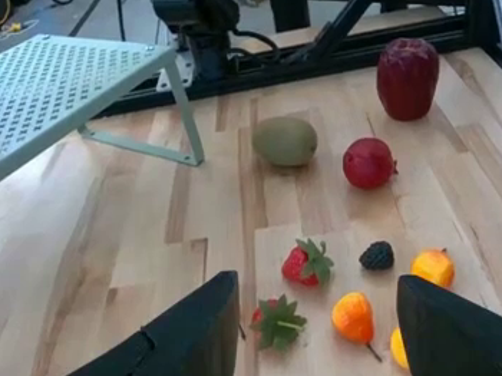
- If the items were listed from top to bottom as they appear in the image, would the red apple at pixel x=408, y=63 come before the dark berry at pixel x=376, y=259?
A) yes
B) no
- A) yes
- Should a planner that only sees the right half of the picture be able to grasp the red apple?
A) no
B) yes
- B) yes
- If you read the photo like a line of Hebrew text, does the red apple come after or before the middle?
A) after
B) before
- B) before
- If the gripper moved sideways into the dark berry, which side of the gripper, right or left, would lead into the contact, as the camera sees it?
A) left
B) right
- B) right
